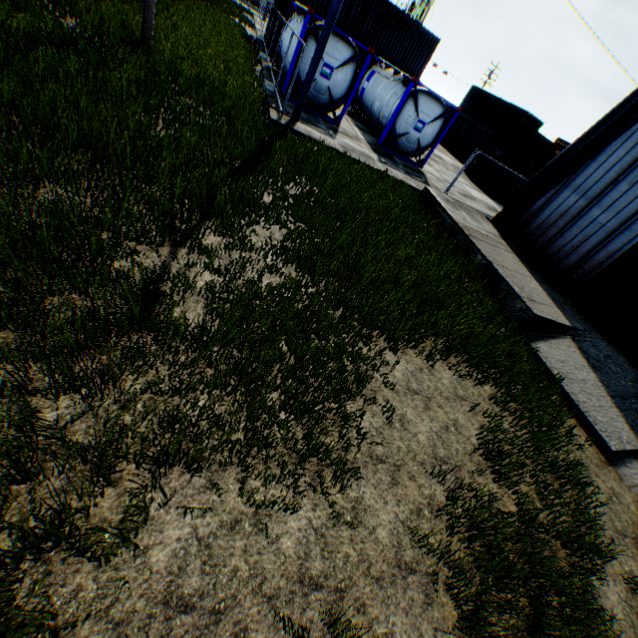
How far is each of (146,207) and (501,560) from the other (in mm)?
5964

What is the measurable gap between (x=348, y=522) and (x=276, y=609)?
0.87 m

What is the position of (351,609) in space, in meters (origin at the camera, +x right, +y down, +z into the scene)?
(0.26, 2.36, 2.59)

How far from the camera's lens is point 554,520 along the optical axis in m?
4.24

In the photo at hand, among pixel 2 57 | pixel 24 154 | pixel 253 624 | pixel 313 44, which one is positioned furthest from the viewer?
pixel 313 44

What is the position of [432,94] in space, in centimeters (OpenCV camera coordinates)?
(528, -1048, 1488)

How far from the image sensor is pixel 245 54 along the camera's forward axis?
16.7m

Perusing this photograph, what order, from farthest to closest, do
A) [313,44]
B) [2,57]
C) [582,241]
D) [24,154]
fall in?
[313,44]
[582,241]
[2,57]
[24,154]

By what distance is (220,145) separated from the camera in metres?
7.08

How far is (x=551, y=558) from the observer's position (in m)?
3.58

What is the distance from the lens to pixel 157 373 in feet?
10.3

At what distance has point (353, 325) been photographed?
16.6ft

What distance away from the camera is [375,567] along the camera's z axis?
288 centimetres

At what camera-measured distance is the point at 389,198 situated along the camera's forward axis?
10.3 m

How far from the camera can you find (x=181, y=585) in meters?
2.24

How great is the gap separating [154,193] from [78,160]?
132 centimetres

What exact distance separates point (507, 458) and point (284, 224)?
5276mm

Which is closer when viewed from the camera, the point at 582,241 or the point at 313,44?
the point at 582,241

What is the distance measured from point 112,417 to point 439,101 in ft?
59.8

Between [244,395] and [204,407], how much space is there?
0.42 m

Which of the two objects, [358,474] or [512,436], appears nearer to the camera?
[358,474]

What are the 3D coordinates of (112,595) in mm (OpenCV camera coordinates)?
(-1341, 1794, 2068)

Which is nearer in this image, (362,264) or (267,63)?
(362,264)
